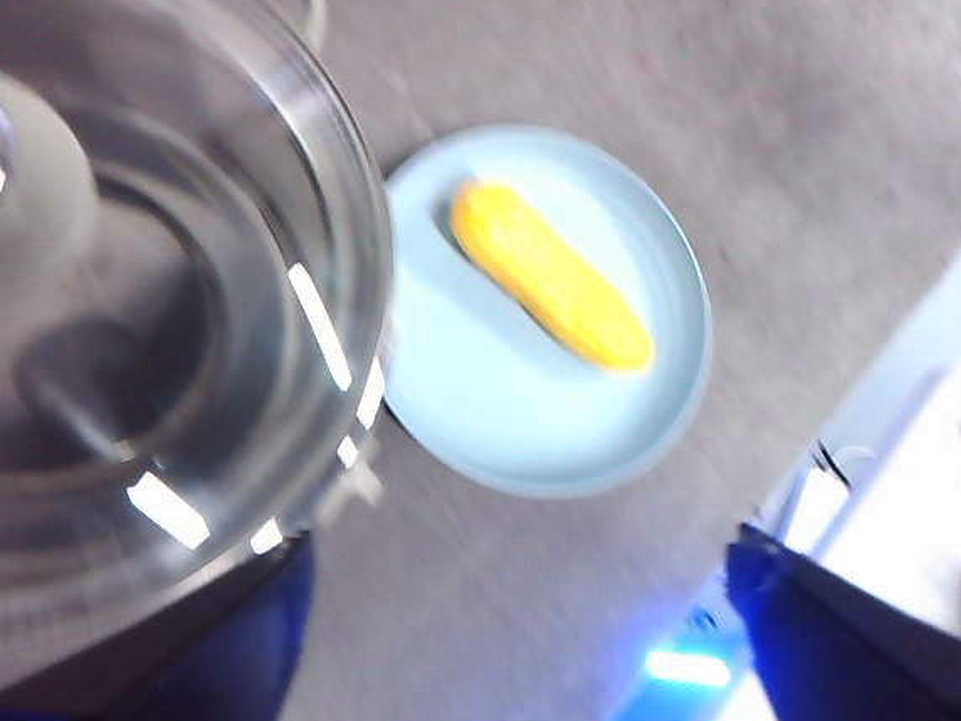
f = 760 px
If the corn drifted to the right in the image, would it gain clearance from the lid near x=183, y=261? Yes.
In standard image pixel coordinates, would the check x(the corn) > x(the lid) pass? Yes.
